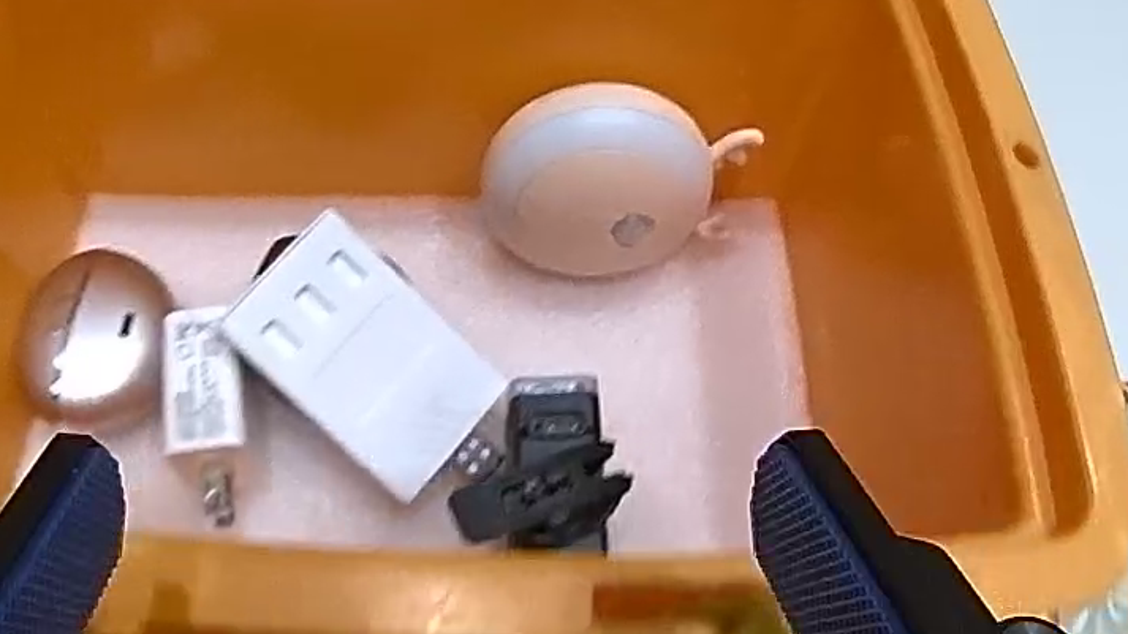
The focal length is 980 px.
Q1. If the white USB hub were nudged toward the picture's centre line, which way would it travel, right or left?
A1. right

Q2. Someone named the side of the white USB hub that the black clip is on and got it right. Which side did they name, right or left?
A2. right

